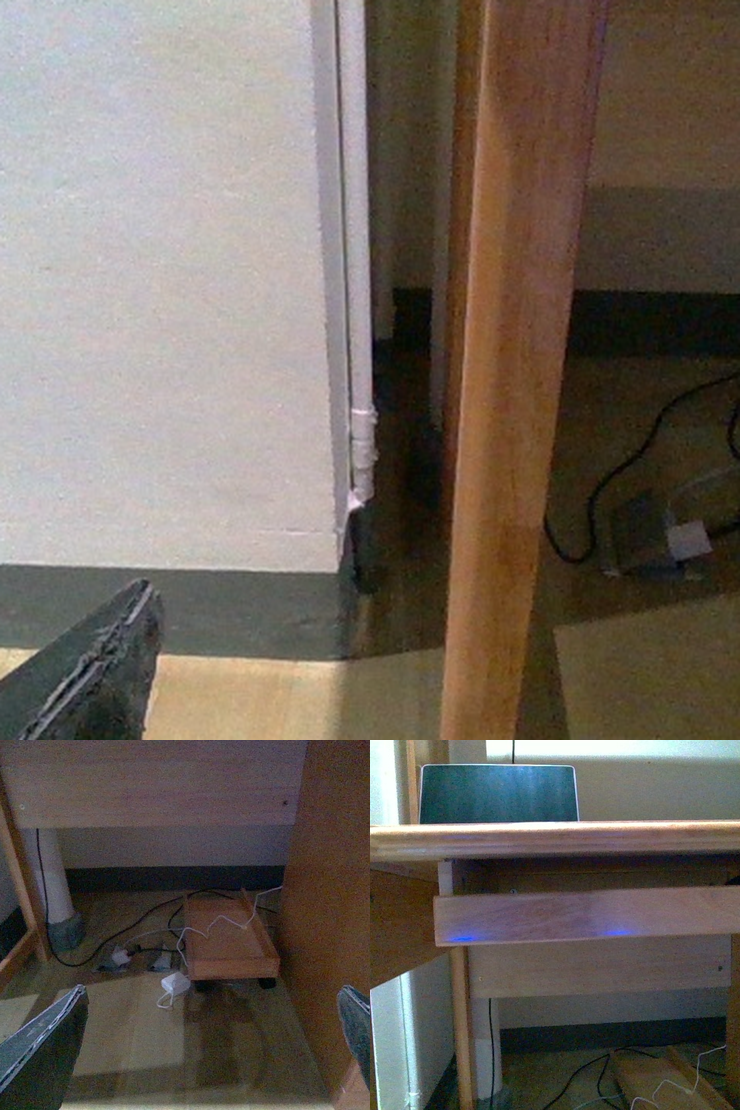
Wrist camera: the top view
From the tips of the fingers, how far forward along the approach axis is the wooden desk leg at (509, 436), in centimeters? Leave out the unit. 21.8
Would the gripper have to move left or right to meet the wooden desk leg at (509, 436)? right
